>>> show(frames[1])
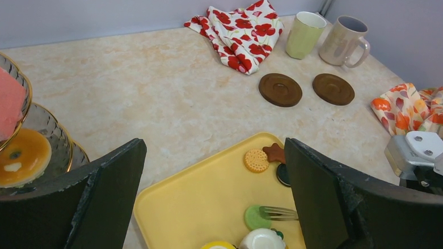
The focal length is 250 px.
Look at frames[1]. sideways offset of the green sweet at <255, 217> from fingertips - right: 6.9 centimetres
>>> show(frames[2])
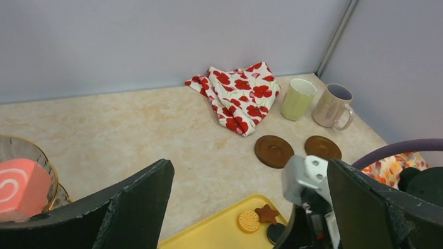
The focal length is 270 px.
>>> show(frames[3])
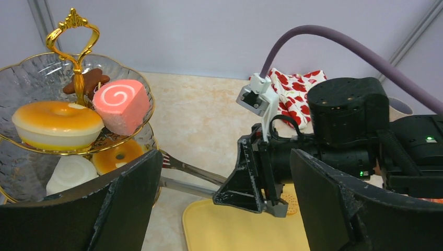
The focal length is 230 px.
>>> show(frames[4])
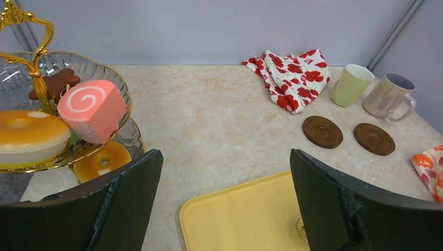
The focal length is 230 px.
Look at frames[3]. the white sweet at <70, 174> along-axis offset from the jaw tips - 5.0 centimetres
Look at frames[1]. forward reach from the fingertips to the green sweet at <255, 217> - 4.6 centimetres
